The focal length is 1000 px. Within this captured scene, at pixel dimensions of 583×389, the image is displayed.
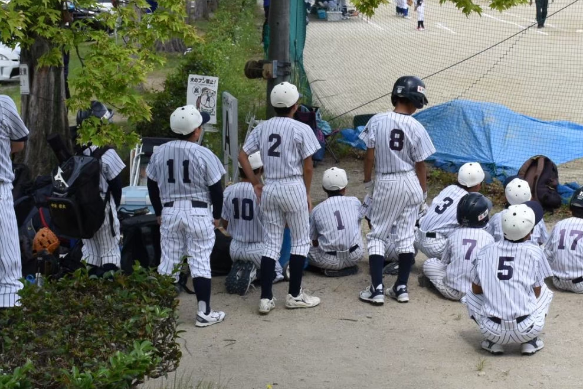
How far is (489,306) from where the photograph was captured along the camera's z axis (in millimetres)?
6743

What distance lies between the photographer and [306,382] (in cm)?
647

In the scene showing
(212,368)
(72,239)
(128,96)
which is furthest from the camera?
(72,239)

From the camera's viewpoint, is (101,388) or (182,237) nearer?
(101,388)

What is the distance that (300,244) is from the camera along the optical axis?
7786mm

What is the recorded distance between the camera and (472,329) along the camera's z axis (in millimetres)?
7393

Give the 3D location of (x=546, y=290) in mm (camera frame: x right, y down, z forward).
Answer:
(1759, 658, 6882)

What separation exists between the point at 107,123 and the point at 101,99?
9.6 inches

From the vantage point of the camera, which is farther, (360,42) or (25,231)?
(360,42)

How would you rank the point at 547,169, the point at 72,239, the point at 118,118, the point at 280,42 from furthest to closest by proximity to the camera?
the point at 118,118
the point at 280,42
the point at 547,169
the point at 72,239

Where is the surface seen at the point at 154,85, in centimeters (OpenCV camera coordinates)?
(-269, -214, 1977)

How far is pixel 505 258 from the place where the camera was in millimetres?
6764

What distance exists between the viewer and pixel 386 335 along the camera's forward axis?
7.34m

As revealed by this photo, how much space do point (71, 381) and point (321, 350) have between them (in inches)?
128

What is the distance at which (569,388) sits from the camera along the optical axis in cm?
628

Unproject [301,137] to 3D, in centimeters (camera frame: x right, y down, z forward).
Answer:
(7, -44, 761)

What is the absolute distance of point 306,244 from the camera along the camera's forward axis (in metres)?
7.82

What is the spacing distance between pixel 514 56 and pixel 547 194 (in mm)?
12552

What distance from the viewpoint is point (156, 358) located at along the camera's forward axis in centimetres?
451

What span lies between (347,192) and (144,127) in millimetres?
3020

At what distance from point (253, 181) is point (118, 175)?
1.18 metres

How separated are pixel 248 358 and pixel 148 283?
80.4 inches

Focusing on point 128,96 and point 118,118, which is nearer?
point 128,96
